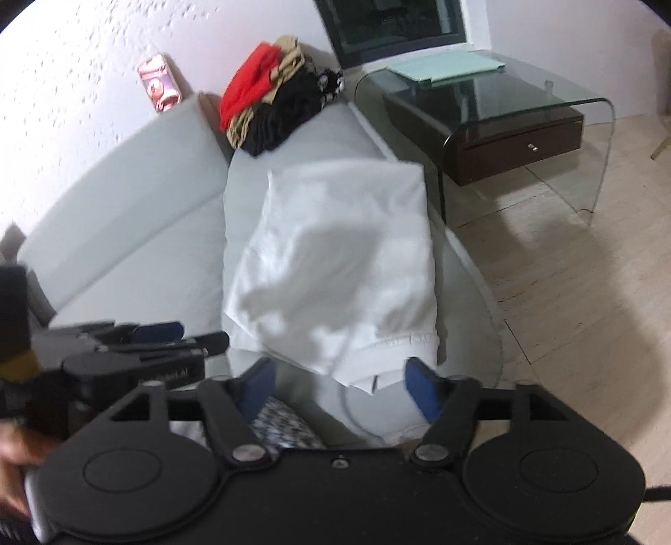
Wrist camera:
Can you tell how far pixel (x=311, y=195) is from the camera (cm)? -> Roughly 35.5 centimetres.
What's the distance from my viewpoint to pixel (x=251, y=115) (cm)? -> Roughly 49.5 centimetres.
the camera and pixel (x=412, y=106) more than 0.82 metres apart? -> No.
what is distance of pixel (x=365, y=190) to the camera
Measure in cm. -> Roughly 33.9 centimetres.
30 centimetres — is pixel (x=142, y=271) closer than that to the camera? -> No.
